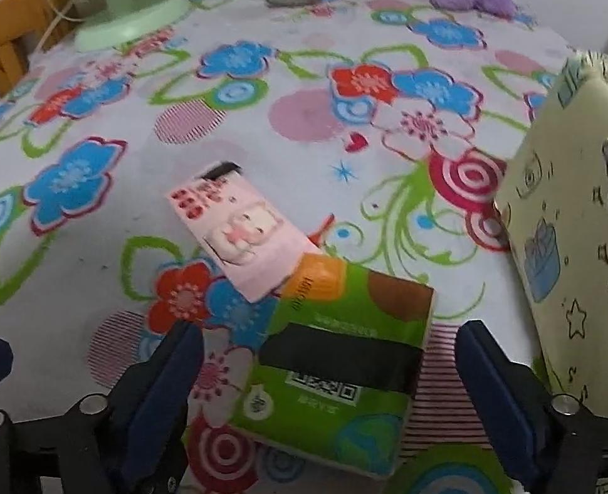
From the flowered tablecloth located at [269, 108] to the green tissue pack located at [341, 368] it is 0.20 meters.
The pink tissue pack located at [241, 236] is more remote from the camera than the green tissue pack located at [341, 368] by 0.06 meters.
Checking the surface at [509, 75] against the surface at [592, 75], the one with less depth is the surface at [592, 75].
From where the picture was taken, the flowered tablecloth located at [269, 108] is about 0.26 meters away.
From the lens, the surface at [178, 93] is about 0.28 meters away.
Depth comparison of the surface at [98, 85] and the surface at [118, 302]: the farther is the surface at [98, 85].
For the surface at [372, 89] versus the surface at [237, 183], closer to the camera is the surface at [237, 183].
